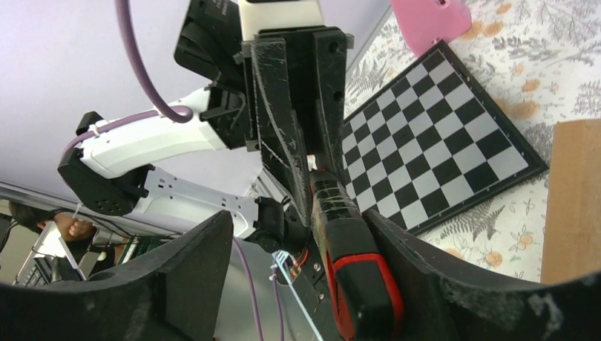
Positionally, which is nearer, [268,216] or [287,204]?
[268,216]

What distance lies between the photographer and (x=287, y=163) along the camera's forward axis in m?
0.230

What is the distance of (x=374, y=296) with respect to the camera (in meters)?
0.091

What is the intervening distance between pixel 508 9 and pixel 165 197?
63.2cm

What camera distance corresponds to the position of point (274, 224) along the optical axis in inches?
23.01

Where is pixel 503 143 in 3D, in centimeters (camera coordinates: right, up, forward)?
(27.3, 3.6, 43.2)

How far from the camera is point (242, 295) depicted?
29.81 inches

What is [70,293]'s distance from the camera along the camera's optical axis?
0.045 meters

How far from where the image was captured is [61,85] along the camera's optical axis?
642mm

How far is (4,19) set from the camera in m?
0.559

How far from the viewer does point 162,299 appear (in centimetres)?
7.4

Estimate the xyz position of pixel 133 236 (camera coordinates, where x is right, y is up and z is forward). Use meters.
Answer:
(-0.501, -0.198, 0.948)

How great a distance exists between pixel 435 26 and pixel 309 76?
1.507 feet

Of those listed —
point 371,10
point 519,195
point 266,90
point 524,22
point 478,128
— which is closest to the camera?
point 266,90

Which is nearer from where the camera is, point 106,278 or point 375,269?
point 106,278

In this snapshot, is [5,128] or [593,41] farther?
[5,128]

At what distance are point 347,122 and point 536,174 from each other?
0.374 meters

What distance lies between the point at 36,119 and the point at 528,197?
88.3 centimetres

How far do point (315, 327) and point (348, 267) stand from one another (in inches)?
20.64

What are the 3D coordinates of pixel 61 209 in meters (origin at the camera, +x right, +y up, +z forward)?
(-0.576, -0.095, 0.761)

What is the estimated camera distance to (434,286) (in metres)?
0.069

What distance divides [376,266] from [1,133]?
0.842 meters

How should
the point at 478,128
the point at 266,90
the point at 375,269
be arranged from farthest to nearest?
the point at 478,128, the point at 266,90, the point at 375,269
